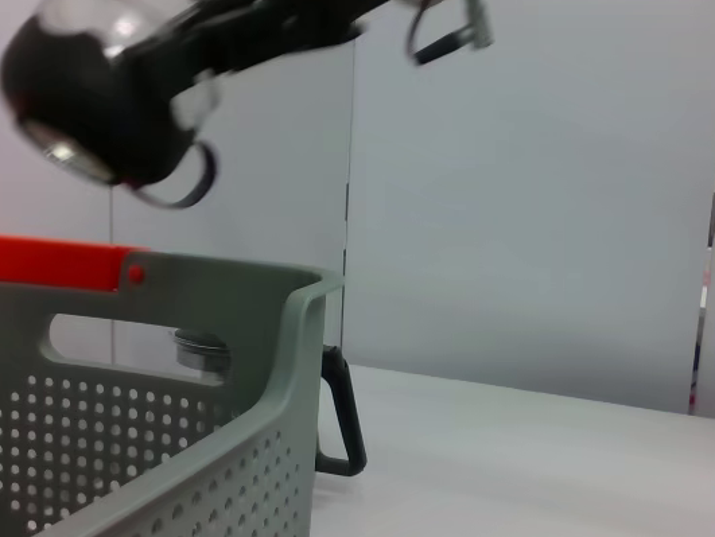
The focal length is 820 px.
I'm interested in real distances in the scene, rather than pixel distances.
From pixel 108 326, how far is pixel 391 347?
416 mm

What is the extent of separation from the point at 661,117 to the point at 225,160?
17.32 inches

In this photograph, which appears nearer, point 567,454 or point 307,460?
point 307,460

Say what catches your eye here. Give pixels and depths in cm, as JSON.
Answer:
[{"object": "bin", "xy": [138, 431], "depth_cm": 41.7}]

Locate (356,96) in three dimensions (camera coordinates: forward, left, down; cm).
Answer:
(92.4, 0.2, -19.3)

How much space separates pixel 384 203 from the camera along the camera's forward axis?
3.056ft

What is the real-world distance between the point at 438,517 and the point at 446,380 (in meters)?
0.342

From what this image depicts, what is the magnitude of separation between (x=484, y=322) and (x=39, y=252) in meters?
0.580

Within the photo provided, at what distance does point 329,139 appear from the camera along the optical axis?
89.8 centimetres

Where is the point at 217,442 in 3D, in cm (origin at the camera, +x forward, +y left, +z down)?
(24.9, 4.3, 5.3)

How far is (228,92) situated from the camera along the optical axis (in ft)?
2.338

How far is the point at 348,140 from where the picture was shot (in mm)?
933

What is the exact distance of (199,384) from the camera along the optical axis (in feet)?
1.323

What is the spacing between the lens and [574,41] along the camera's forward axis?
849 mm

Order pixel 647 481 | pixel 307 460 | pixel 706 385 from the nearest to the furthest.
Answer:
1. pixel 307 460
2. pixel 647 481
3. pixel 706 385

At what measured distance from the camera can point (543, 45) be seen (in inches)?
33.79

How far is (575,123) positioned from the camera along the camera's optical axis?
0.858m

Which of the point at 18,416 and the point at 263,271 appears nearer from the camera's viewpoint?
the point at 263,271
